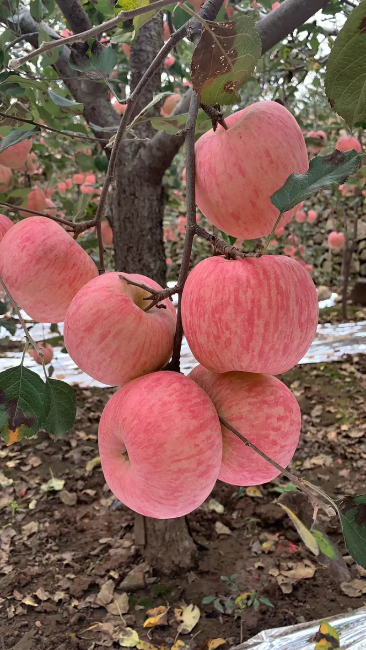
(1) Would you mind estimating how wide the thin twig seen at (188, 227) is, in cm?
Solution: roughly 0.7 cm
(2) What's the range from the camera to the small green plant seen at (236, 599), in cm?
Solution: Approximately 106.7 cm.
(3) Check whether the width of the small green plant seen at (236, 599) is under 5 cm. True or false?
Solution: false
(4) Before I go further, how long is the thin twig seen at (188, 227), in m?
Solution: Best guess, 0.188 m.
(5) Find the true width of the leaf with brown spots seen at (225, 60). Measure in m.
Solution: Somewhere near 0.037 m.
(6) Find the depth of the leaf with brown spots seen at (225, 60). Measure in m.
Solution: Roughly 0.379 m.
